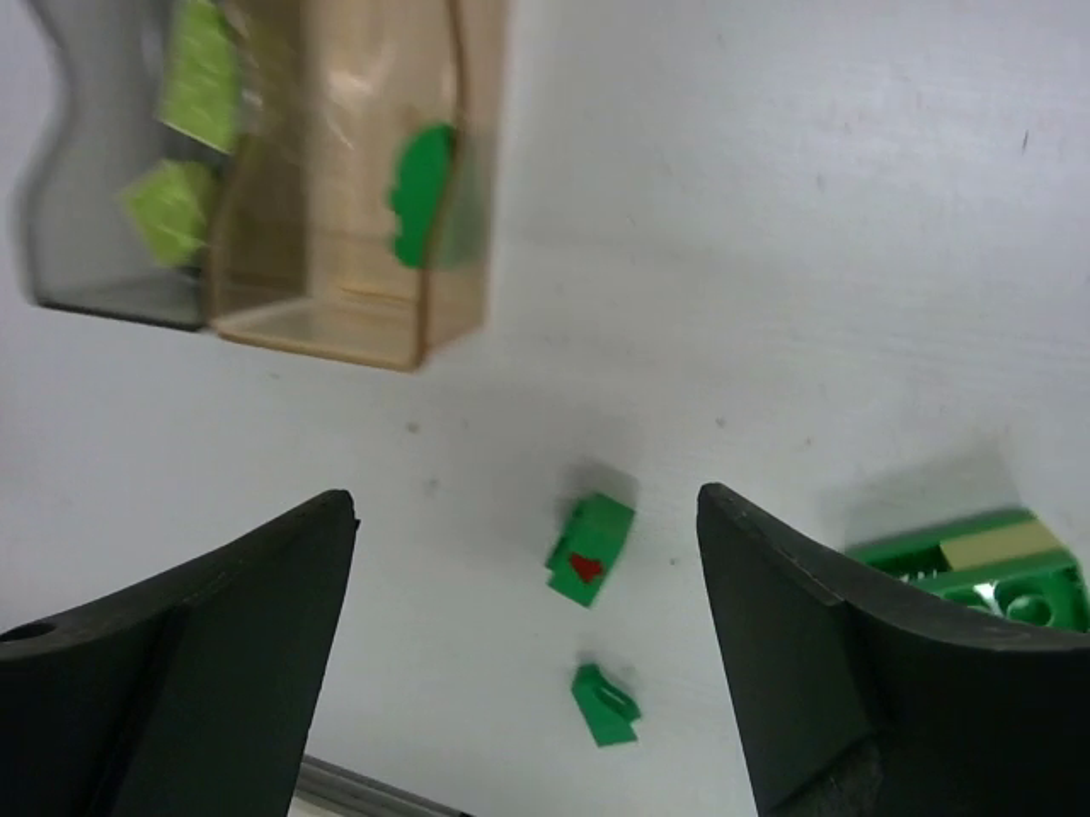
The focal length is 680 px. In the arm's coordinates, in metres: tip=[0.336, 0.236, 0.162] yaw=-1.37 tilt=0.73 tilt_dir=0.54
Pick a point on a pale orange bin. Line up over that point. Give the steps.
Pale orange bin: at (346, 75)
Spot straight below the gripper: (626, 403)
Offset right in the picture: about -0.106 m
Offset up in the picture: about 0.127 m
Picture right, in the arm's axes = (cos(yaw), sin(yaw)) = (cos(-1.37), sin(-1.37)) = (0.199, -0.980)
Picture up, in the arm's axes = (-sin(yaw), cos(yaw)) = (0.980, 0.199)
Move = offset right * picture right + offset up * picture up = -0.106 * (0.199, -0.980) + 0.127 * (0.980, 0.199) = (0.103, 0.129) m
Target = tip + move = (0.336, 0.236) + (0.103, 0.129) = (0.439, 0.365) m
Length of the move = sqrt(0.103^2 + 0.129^2) = 0.165 m
Lined up before the move (within 0.02 m)? 0.165 >= 0.02, so no
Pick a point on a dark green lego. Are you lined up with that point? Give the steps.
Dark green lego: at (588, 548)
Spot straight below the gripper: (626, 403)
Offset right in the picture: about -0.009 m
Offset up in the picture: about -0.051 m
Picture right, in the arm's axes = (cos(yaw), sin(yaw)) = (cos(-1.37), sin(-1.37)) = (0.199, -0.980)
Picture up, in the arm's axes = (-sin(yaw), cos(yaw)) = (0.980, 0.199)
Move = offset right * picture right + offset up * picture up = -0.009 * (0.199, -0.980) + (-0.051) * (0.980, 0.199) = (-0.052, -0.001) m
Target = tip + move = (0.336, 0.236) + (-0.052, -0.001) = (0.284, 0.235) m
Length of the move = sqrt((-0.052)^2 + (-0.001)^2) = 0.052 m
Lined up (within 0.02 m)? 0.052 >= 0.02, so no
